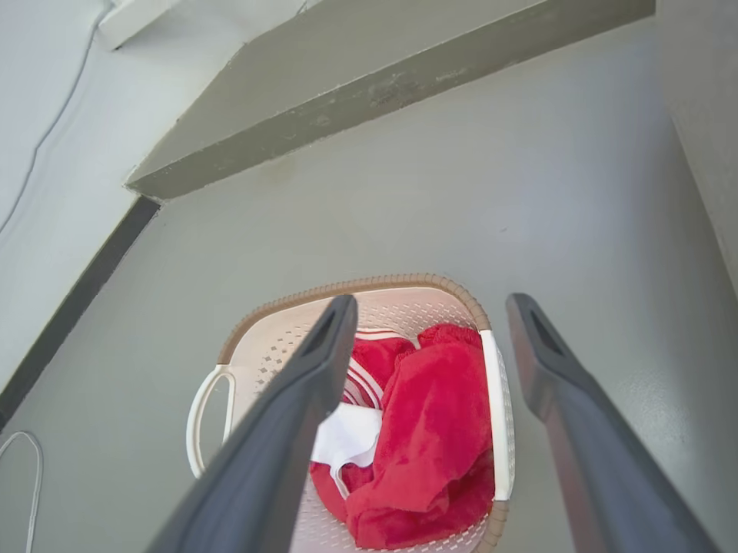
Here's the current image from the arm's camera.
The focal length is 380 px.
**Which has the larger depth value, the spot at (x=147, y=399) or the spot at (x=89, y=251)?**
the spot at (x=89, y=251)

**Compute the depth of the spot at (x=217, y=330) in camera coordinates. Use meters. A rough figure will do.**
0.63 meters

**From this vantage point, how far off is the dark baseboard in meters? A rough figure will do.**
0.85 meters

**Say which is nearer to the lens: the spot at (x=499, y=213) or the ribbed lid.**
I can't tell, because I don't see any ribbed lid.

